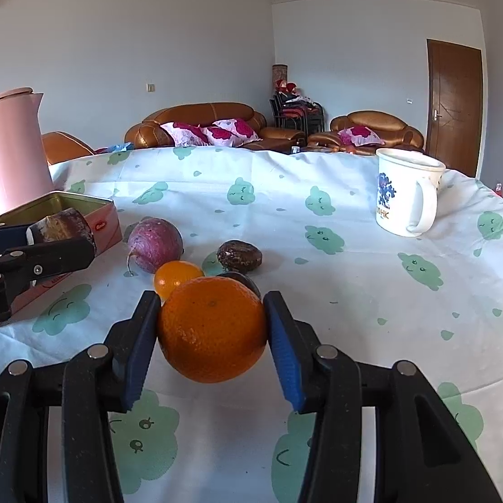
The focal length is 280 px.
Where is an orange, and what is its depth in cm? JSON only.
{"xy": [212, 329], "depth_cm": 9.8}
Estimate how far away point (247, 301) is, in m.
0.107
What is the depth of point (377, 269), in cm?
23.5
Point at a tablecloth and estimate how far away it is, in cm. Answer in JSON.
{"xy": [365, 286], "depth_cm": 21.5}
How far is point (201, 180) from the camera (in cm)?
46.0
